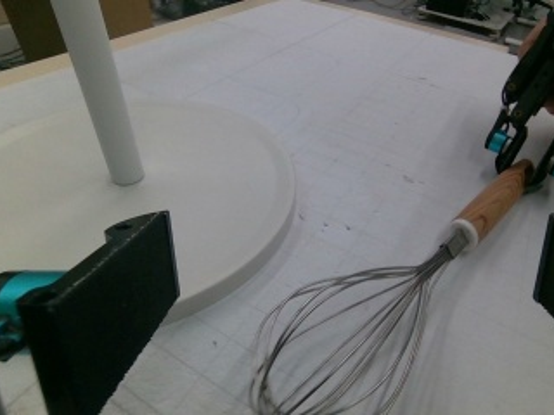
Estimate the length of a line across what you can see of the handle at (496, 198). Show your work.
Physical size: about 2.1 cm
Edges: (485, 187), (508, 210)
Size in the image = sqrt((508 - 485)^2 + (210 - 187)^2) = 33 px
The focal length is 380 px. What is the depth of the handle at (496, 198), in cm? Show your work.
Depth = focal length * physical size / size in the image = 380 * 2.1 / 33 = 24.2 cm
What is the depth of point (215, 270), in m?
0.187
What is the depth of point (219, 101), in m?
0.342
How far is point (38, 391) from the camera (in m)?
0.141
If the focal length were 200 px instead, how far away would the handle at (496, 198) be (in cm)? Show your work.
Depth = focal length * physical size / size in the image = 200 * 2.1 / 33 = 12.7 cm
